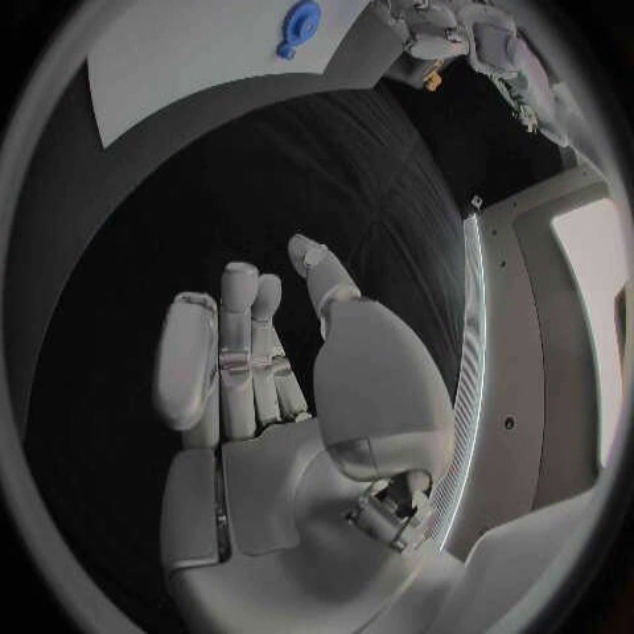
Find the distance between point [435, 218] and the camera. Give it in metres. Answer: 1.37
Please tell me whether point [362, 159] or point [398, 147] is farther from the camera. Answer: point [398, 147]
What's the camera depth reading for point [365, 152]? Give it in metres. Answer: 0.98
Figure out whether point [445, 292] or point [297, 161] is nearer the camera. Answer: point [297, 161]
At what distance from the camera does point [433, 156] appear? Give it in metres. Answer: 1.66
